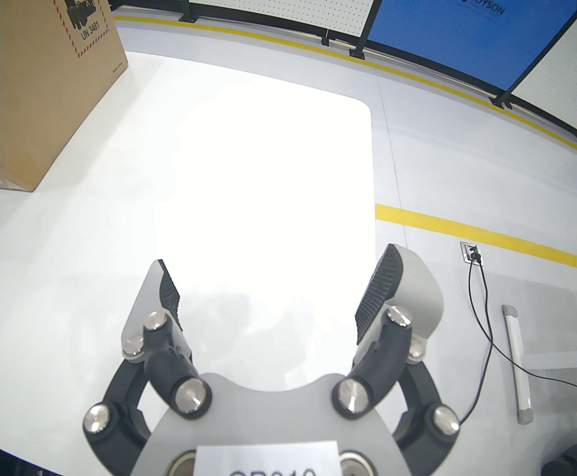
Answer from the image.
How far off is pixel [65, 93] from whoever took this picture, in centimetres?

26.5 centimetres

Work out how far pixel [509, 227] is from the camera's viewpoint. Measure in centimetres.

122.6 centimetres

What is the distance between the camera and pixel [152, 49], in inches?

58.3 inches

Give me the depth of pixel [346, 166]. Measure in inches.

13.1 inches

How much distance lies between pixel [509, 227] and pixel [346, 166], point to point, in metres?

1.573 metres

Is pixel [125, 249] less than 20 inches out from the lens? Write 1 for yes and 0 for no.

1

